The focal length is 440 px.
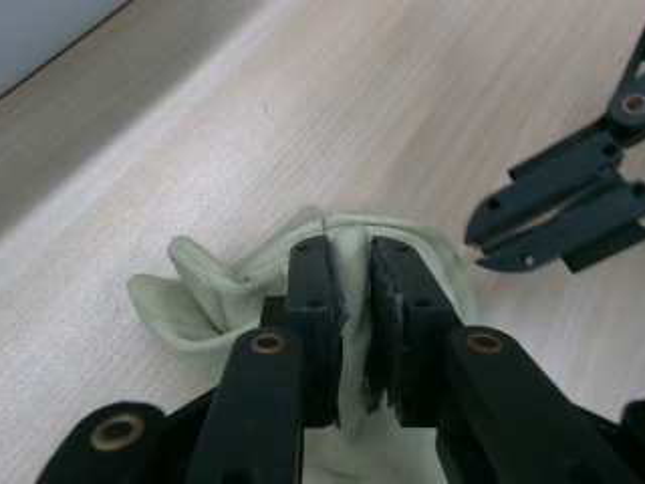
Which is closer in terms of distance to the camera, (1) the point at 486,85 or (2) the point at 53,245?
(2) the point at 53,245

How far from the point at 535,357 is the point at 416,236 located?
0.215 ft

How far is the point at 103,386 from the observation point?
0.389 feet

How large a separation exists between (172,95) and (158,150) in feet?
0.07

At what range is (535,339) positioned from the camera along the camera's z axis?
0.492 ft

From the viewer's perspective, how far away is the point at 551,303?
0.15 metres

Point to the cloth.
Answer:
[190, 293]

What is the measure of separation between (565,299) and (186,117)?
146mm

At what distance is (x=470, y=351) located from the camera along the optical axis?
0.06m

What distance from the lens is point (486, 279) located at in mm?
152

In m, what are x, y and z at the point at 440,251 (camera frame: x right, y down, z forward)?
(0.034, 0.003, 0.127)

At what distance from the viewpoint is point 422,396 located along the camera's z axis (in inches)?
2.85

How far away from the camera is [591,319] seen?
0.514ft

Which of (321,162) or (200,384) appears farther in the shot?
(321,162)

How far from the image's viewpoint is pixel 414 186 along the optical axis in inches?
6.13

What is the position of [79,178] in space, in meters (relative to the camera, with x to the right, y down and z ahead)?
(-0.074, -0.019, 0.132)

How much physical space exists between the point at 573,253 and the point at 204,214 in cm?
10.5

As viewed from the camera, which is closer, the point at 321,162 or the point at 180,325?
the point at 180,325
